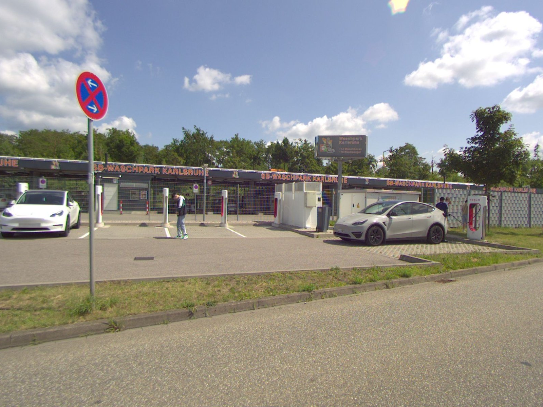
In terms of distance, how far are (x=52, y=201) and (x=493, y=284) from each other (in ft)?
44.6

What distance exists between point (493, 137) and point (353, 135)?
696 centimetres

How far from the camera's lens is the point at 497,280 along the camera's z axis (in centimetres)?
688

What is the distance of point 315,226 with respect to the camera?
1511 centimetres

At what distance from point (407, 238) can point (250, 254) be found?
7.40 metres

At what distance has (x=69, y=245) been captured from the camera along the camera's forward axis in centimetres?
987

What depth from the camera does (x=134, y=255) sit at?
8.98m

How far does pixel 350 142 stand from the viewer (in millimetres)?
19460

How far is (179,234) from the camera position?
12.7m

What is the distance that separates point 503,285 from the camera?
259 inches

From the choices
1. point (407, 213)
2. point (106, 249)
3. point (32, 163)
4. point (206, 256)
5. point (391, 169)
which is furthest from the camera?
point (391, 169)

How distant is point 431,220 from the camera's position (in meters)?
13.4

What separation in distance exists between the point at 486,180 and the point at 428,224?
4.00 metres

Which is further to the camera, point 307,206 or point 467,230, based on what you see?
point 307,206

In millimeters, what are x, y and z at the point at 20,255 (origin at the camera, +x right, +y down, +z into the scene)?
(-6223, 1245, 8240)

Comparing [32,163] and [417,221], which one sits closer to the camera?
[417,221]

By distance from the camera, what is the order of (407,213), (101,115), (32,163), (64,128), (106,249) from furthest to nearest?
(64,128)
(32,163)
(407,213)
(106,249)
(101,115)

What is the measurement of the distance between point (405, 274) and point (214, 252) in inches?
201

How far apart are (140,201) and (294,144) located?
163 ft

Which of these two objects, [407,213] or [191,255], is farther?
[407,213]

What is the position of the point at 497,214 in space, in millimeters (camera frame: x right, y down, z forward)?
(13416, 649, 19937)

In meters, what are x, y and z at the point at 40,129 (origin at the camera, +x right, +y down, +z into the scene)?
(-52.70, -16.32, 76.33)

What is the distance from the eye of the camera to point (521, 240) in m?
12.7
